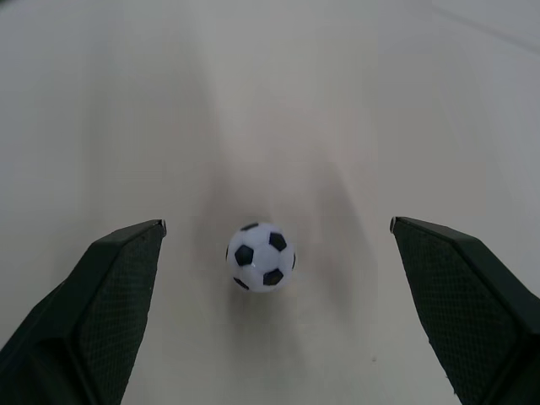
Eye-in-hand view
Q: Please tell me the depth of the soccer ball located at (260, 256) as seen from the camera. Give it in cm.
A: approximately 11.6 centimetres
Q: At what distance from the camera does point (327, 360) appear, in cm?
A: approximately 10.9 centimetres
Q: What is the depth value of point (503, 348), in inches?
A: approximately 2.3 inches
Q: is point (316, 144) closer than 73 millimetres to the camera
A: no
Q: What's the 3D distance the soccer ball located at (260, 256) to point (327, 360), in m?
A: approximately 0.041 metres
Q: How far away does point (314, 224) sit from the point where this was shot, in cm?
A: approximately 13.1 centimetres
